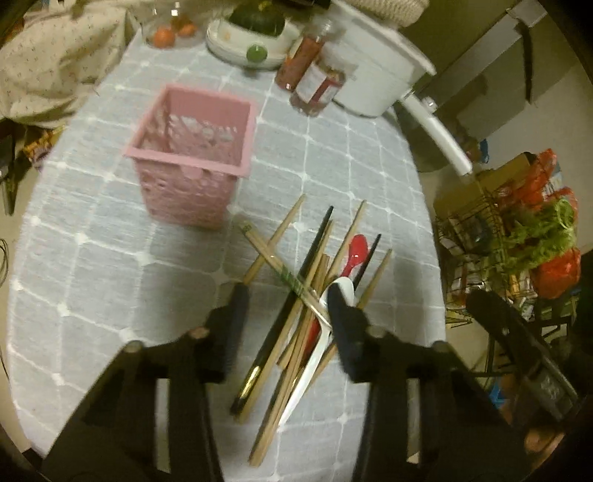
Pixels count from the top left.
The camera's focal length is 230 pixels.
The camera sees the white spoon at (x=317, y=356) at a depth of 18 centimetres.
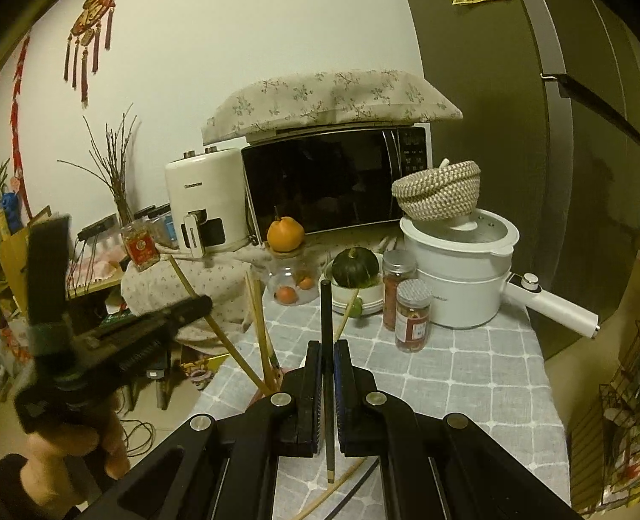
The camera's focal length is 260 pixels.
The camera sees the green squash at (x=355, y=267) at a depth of 52 centimetres.
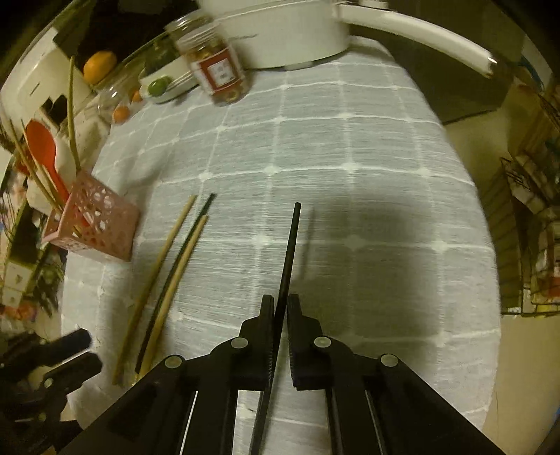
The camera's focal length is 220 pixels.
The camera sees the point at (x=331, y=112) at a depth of 20 centimetres.
